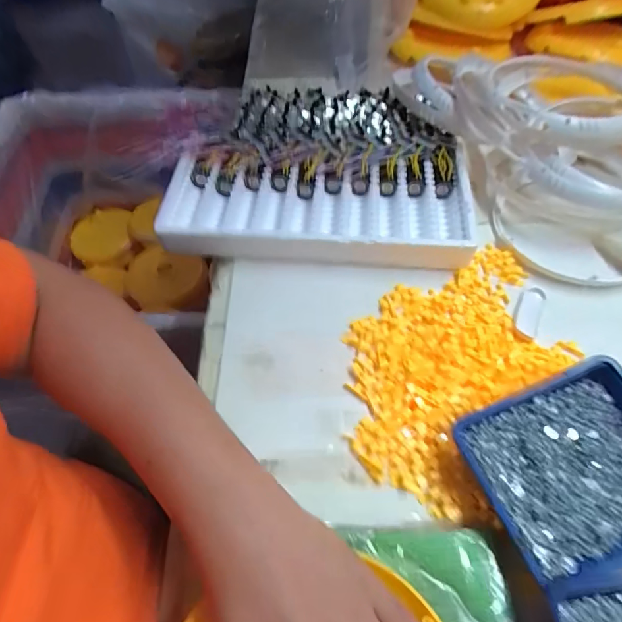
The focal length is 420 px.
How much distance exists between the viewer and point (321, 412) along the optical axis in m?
0.373

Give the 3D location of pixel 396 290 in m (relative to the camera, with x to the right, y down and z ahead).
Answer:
(0.090, -0.021, 0.436)

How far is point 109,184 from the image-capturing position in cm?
107.6

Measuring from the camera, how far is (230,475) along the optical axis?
9.72 inches

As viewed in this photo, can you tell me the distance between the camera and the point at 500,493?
0.300 m

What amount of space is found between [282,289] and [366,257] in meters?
0.097

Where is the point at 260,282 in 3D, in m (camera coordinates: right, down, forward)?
(-0.056, -0.032, 0.459)

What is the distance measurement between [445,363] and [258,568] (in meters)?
0.230

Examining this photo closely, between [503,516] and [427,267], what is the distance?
0.249 meters

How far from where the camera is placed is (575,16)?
593 millimetres

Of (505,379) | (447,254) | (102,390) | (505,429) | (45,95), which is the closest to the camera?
(102,390)

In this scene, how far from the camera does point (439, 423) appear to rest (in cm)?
35.1

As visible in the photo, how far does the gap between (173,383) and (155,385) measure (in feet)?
0.038

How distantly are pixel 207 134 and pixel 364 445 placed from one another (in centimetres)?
42.2

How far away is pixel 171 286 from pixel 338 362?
802 mm

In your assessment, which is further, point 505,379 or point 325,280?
point 325,280

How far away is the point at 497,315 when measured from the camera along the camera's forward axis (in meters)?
0.419

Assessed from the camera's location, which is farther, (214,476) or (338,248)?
(338,248)

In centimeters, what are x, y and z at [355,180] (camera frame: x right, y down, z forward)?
(5.3, -15.6, 49.9)

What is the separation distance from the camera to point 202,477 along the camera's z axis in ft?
0.793

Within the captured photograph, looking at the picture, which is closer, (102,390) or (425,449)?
(102,390)

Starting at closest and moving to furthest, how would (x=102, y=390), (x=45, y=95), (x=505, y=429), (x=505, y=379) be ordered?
(x=102, y=390), (x=505, y=429), (x=505, y=379), (x=45, y=95)

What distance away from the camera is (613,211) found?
450 millimetres
